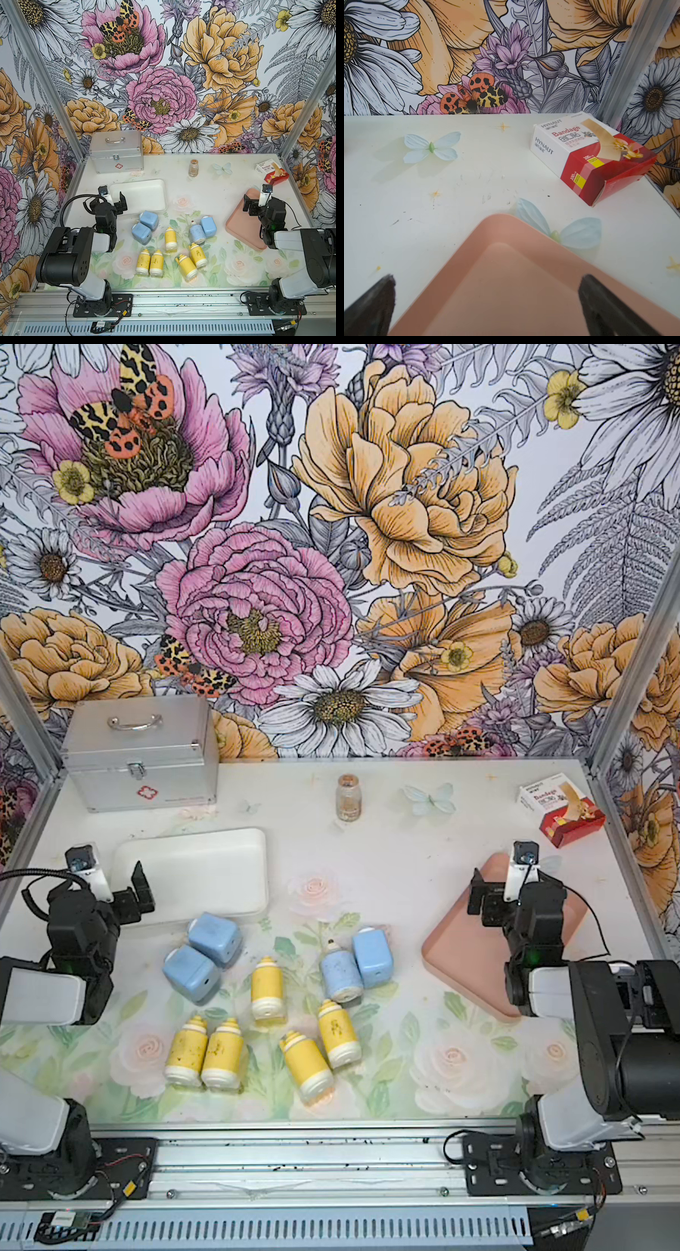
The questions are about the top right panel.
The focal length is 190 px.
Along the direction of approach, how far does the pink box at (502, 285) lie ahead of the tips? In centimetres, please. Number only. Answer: 5.3
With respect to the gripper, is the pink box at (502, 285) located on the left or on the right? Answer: right
